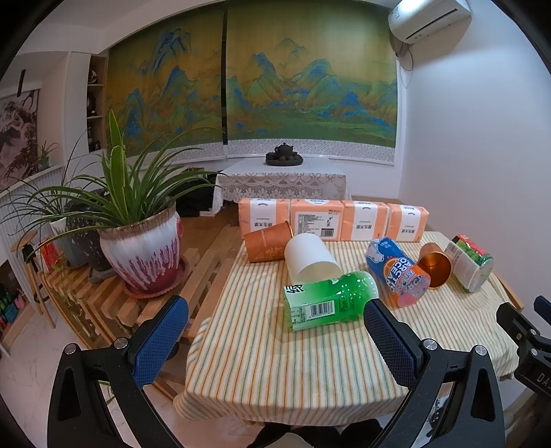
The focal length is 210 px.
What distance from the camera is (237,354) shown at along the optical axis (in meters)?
0.226

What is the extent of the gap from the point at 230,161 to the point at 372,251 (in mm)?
1651

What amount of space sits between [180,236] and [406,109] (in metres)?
2.001

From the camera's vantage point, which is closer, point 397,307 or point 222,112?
point 397,307

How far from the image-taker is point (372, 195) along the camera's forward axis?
5.840ft

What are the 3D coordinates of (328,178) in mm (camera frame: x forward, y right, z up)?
(1060, 271, 294)

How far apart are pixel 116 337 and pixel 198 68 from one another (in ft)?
6.514

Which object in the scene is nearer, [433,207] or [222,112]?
[433,207]

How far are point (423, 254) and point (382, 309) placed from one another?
304 millimetres

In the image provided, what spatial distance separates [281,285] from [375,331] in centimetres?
25.6

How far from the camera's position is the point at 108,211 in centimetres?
26.4

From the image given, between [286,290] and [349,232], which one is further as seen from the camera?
[349,232]

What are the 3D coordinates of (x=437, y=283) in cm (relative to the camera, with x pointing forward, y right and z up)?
(30.3, 29.9, -9.1)

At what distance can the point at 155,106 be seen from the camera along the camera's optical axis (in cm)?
149.7

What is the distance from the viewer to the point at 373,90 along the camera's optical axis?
1342 mm

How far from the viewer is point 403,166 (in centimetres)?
160.1

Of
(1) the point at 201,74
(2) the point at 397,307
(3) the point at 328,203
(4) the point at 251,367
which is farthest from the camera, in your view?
(1) the point at 201,74

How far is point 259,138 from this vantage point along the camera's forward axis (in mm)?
1652

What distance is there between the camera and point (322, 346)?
0.772ft

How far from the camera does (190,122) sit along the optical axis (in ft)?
5.185

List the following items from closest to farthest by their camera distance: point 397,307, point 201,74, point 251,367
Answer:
point 251,367, point 397,307, point 201,74

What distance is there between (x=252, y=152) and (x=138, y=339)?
1.809 meters

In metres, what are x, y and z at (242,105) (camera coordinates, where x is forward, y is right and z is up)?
(1.518, -0.284, 1.075)
